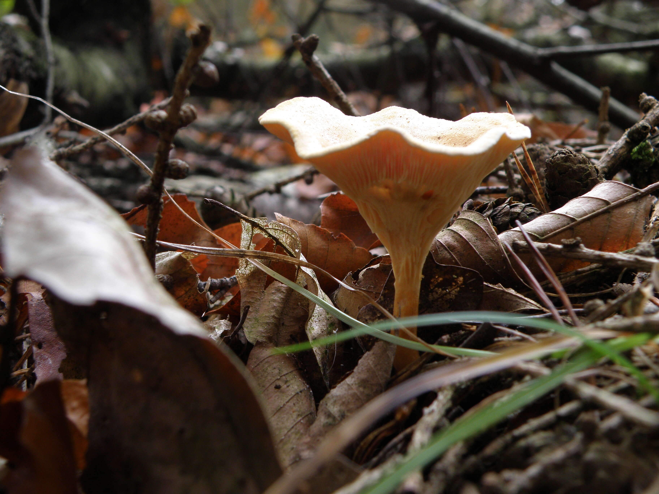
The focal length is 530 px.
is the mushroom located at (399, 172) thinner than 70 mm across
yes
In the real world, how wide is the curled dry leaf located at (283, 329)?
18 mm
